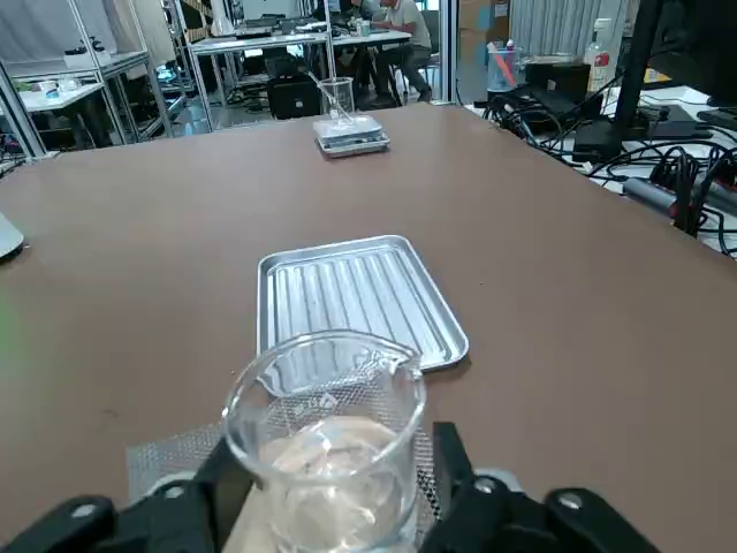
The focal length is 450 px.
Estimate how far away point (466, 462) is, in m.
0.114
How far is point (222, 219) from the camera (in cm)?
73.1
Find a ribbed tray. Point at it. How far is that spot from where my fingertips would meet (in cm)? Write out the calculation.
Where the fingertips would meet: at (345, 434), depth ≈ 15.6 cm
Ribbed tray: at (370, 285), depth ≈ 52.2 cm
Ahead = object depth − fingertip depth = 52.2 − 15.6 = 36.6 cm
Right of the fingertips ≈ 0.9 cm
Down from the fingertips ≈ -4.7 cm
Straight-line distance = √(ahead² + right² + down²) = √(36.6² + 0.9² + (-4.7)²) = 36.9 cm
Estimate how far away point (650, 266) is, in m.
0.523
